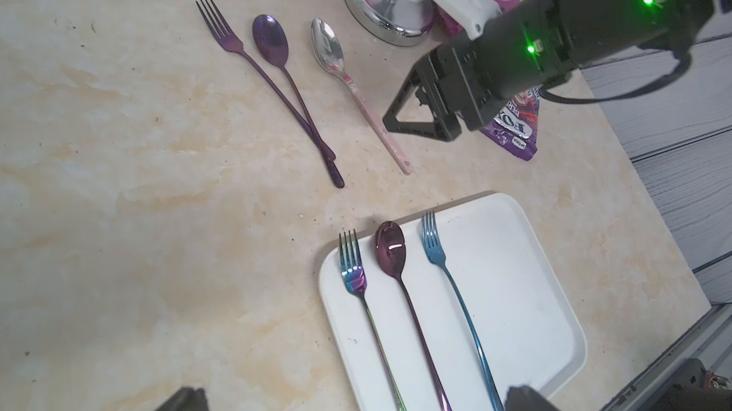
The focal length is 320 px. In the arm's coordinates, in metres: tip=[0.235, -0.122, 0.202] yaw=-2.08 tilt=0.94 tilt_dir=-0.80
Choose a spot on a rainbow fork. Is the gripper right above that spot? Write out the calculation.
Rainbow fork: at (355, 278)
Where the gripper would land: (255, 369)
Offset right in the image ≈ 0.084 m
Offset up in the image ≈ 0.072 m
Image right, in the arm's axes = (cos(yaw), sin(yaw)) = (cos(-2.08), sin(-2.08)) = (-0.487, -0.873)
Image up, in the arm's axes = (-sin(yaw), cos(yaw)) = (0.873, -0.487)
Move = offset right × image right + offset up × image up = 0.084 × (-0.487, -0.873) + 0.072 × (0.873, -0.487) = (0.022, -0.108) m
Target = tip + move = (0.235, -0.122) + (0.022, -0.108) = (0.257, -0.230) m
Distance to move = √(0.022² + (-0.108)²) = 0.110 m
Lined up (within 0.02 m)? 0.110 ≥ 0.02, so no
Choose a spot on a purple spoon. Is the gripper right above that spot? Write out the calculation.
Purple spoon: at (272, 42)
Where the gripper would land: (255, 369)
Offset right in the image ≈ -0.018 m (as if seen from straight overhead; perspective puts the point's pixel right of the landing spot)
Offset up in the image ≈ 0.305 m
Image right, in the arm's axes = (cos(yaw), sin(yaw)) = (cos(-2.08), sin(-2.08)) = (-0.487, -0.873)
Image up, in the arm's axes = (-sin(yaw), cos(yaw)) = (0.873, -0.487)
Move = offset right × image right + offset up × image up = -0.018 × (-0.487, -0.873) + 0.305 × (0.873, -0.487) = (0.275, -0.133) m
Target = tip + move = (0.235, -0.122) + (0.275, -0.133) = (0.510, -0.255) m
Distance to move = √(0.275² + (-0.133)²) = 0.305 m
Lined up (within 0.02 m)? 0.305 ≥ 0.02, so no
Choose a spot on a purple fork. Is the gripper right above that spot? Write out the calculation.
Purple fork: at (229, 44)
Where the gripper would land: (255, 369)
Offset right in the image ≈ -0.060 m
Offset up in the image ≈ 0.294 m
Image right, in the arm's axes = (cos(yaw), sin(yaw)) = (cos(-2.08), sin(-2.08)) = (-0.487, -0.873)
Image up, in the arm's axes = (-sin(yaw), cos(yaw)) = (0.873, -0.487)
Move = offset right × image right + offset up × image up = -0.060 × (-0.487, -0.873) + 0.294 × (0.873, -0.487) = (0.286, -0.091) m
Target = tip + move = (0.235, -0.122) + (0.286, -0.091) = (0.521, -0.213) m
Distance to move = √(0.286² + (-0.091)²) = 0.300 m
Lined up (within 0.02 m)? 0.300 ≥ 0.02, so no
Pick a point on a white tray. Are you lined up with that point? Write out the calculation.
White tray: at (520, 308)
Where the gripper would land: (255, 369)
Offset right in the image ≈ 0.298 m
Offset up in the image ≈ 0.057 m
Image right, in the arm's axes = (cos(yaw), sin(yaw)) = (cos(-2.08), sin(-2.08)) = (-0.487, -0.873)
Image up, in the arm's axes = (-sin(yaw), cos(yaw)) = (0.873, -0.487)
Move = offset right × image right + offset up × image up = 0.298 × (-0.487, -0.873) + 0.057 × (0.873, -0.487) = (-0.095, -0.288) m
Target = tip + move = (0.235, -0.122) + (-0.095, -0.288) = (0.140, -0.410) m
Distance to move = √((-0.095)² + (-0.288)²) = 0.303 m
Lined up (within 0.02 m)? 0.303 ≥ 0.02, so no
